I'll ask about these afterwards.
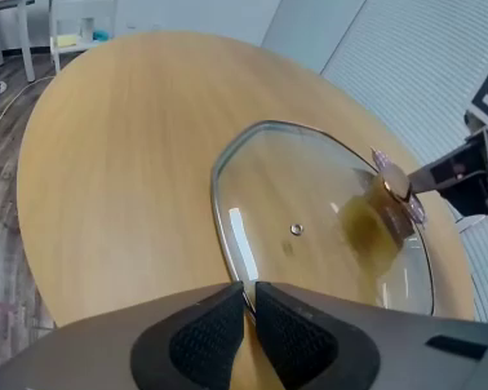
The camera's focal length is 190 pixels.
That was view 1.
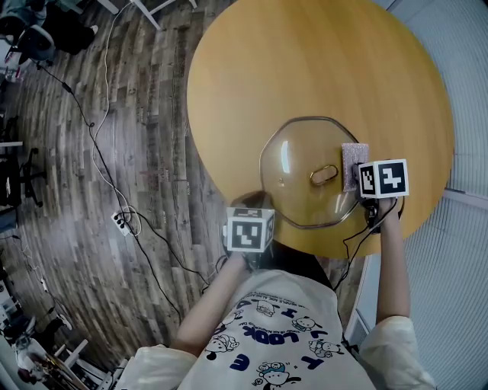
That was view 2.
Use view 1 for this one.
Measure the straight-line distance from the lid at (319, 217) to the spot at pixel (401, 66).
approx 36.5 inches
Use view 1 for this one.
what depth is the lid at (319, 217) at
About 7.2 inches.
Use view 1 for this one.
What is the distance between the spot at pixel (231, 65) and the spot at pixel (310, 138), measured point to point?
Straight line: 9.6 inches.
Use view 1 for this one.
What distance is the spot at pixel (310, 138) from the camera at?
Around 10.9 inches.
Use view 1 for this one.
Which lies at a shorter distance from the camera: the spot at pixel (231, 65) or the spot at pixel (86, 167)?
It looks like the spot at pixel (86, 167) is nearer.
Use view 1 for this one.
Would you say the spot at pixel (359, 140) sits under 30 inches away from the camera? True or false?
True
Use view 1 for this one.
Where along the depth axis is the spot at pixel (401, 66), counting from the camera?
Somewhere near 23.7 inches.
